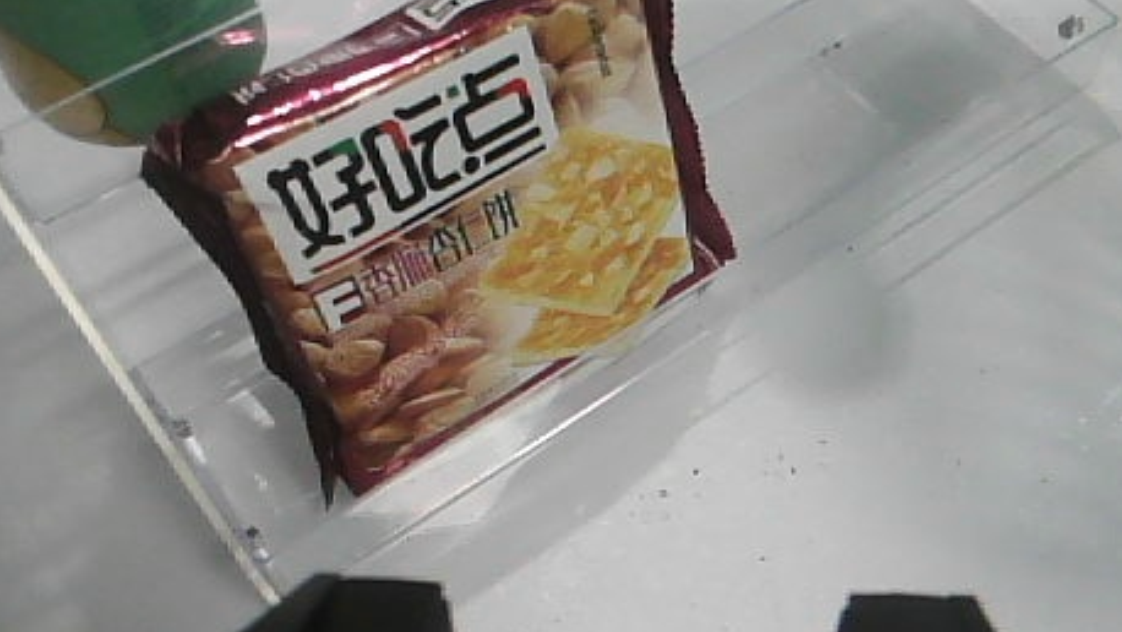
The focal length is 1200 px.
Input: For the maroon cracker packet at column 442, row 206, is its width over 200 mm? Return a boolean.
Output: False
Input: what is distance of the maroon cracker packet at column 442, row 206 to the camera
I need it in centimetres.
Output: 30.8 cm
